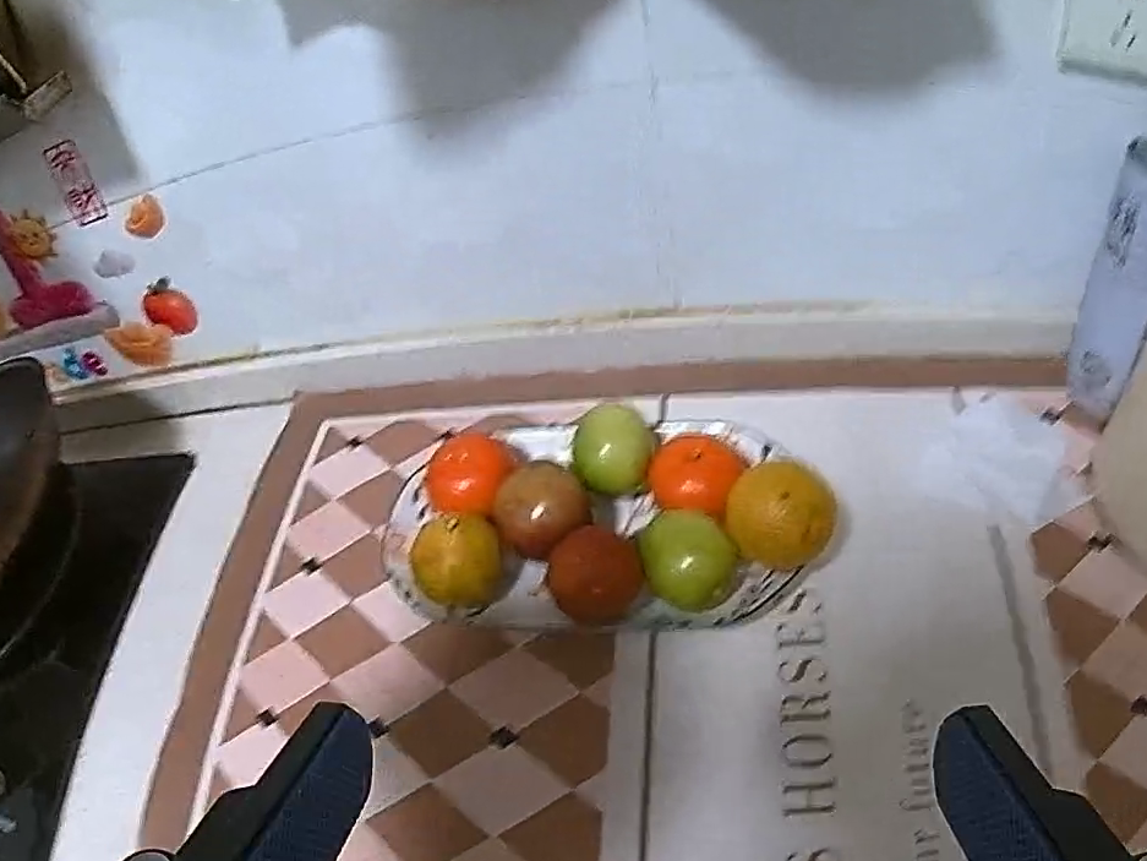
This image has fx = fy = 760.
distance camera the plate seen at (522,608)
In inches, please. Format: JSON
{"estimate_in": 18.2}
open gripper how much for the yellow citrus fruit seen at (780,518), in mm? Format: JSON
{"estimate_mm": 62}
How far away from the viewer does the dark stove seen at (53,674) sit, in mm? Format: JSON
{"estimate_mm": 467}
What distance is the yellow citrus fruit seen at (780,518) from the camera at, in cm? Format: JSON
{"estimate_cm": 40.4}
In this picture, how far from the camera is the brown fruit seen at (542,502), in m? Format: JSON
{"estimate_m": 0.444}
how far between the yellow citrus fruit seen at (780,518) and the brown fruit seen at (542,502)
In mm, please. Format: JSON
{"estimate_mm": 139}
